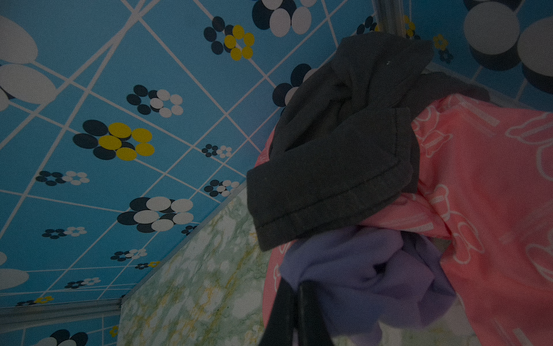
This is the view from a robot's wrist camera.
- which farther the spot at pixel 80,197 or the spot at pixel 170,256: The spot at pixel 170,256.
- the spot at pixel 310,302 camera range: 0.071 meters.
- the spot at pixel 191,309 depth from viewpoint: 0.486 meters.
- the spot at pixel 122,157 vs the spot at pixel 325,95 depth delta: 0.064 meters.
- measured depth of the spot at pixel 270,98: 0.450 meters.
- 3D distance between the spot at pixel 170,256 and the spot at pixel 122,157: 0.367 meters.
